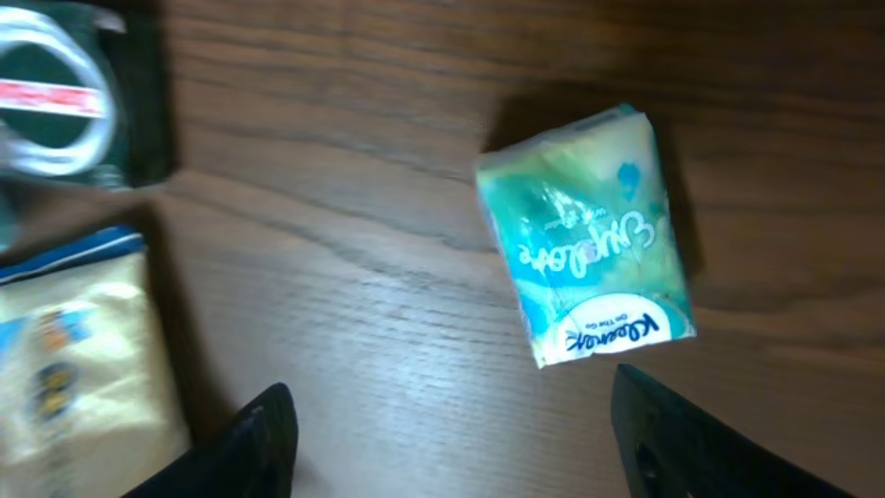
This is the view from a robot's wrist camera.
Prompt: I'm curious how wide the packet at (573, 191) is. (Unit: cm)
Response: The span of the packet at (573, 191) from edge to edge is 5.0 cm.

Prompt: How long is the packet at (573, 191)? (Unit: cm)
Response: Based on the photo, the length of the packet at (573, 191) is estimated at 7.4 cm.

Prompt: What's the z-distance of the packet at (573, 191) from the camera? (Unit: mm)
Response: Looking through the camera, the packet at (573, 191) is about 130 mm away.

